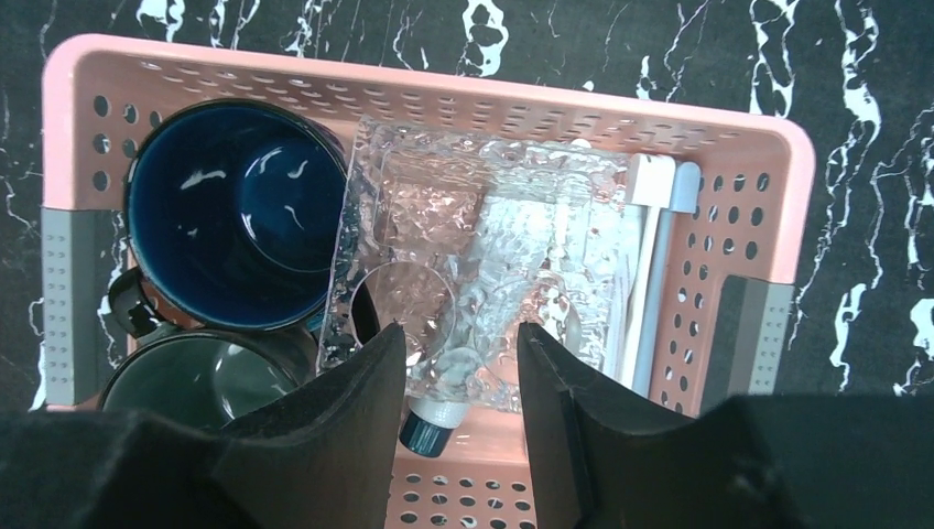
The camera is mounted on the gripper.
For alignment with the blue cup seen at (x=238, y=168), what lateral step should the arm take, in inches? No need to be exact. Left: 4 inches.
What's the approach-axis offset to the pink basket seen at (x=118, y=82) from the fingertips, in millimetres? Around 99 millimetres.
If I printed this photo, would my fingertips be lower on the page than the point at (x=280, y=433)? No.
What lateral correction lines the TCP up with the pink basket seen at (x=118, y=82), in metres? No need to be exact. Left: 0.13 metres.
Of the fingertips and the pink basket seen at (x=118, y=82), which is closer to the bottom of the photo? The fingertips.
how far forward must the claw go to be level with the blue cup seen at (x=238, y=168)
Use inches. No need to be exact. Around 4 inches.
